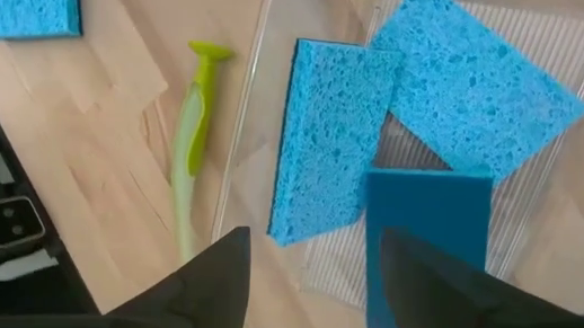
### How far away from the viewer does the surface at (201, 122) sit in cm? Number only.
25.6

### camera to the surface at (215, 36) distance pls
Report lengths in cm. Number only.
26.4

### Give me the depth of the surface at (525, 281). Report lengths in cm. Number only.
21.1

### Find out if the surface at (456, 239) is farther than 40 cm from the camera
No.

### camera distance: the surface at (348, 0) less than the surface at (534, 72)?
No.

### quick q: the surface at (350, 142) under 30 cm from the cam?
Yes.

